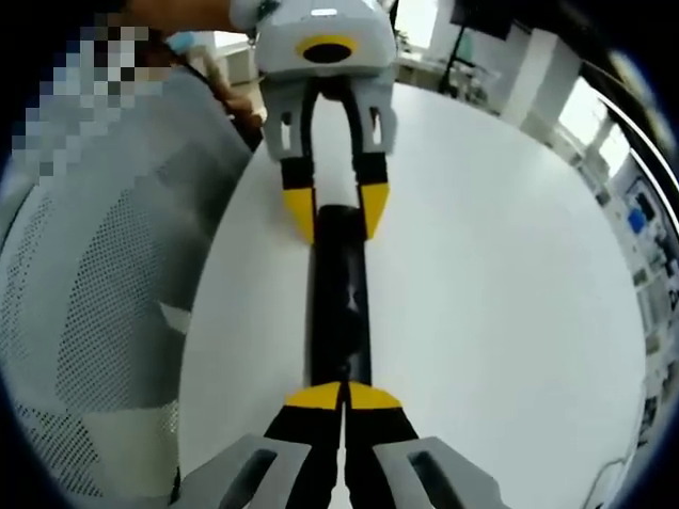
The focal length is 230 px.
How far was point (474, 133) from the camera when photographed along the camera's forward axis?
0.369 m

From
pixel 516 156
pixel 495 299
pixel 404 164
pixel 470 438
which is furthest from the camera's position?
pixel 516 156

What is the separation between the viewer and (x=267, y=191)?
0.710 ft

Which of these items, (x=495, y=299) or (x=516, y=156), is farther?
(x=516, y=156)

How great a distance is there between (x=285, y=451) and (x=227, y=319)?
0.123 metres

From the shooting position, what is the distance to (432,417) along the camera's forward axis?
0.119 m

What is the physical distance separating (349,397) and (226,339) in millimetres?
102

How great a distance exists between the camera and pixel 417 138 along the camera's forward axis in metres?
0.306

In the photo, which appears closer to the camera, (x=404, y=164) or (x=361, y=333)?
(x=361, y=333)

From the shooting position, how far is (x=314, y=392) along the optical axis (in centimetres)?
8.7

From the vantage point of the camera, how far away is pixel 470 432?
0.110 m

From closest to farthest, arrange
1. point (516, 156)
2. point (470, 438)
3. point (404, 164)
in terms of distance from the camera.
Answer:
point (470, 438)
point (404, 164)
point (516, 156)

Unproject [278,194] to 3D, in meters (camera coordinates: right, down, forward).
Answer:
(-0.061, -0.060, 0.215)

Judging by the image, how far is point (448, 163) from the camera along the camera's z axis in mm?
276

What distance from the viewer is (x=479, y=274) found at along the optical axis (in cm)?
18.4

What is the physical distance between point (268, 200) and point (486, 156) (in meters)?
0.372

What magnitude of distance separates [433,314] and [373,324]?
0.051 metres

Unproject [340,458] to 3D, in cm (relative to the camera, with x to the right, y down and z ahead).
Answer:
(0.0, 13.1, 10.2)

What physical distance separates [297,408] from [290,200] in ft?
0.444

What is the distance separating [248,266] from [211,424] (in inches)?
5.00

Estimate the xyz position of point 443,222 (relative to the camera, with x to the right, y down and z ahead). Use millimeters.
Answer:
(106, -34, 213)

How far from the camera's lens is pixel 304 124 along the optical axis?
144 mm
